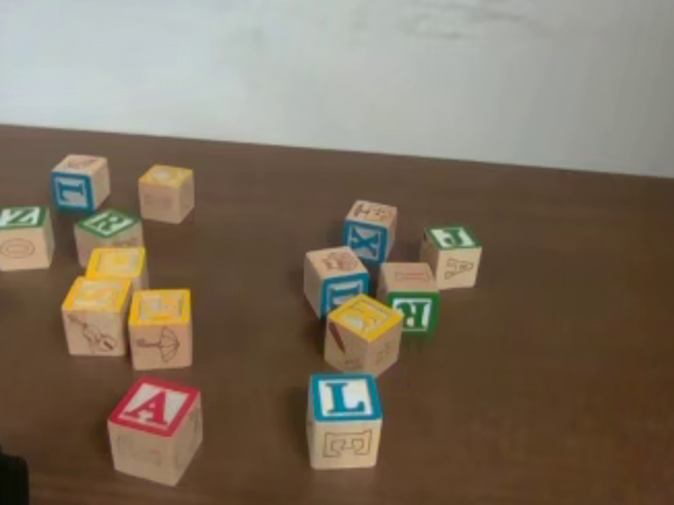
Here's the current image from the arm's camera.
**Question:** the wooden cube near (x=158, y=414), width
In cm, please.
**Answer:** 4.0cm

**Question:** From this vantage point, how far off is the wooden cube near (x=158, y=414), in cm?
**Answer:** 28.5cm

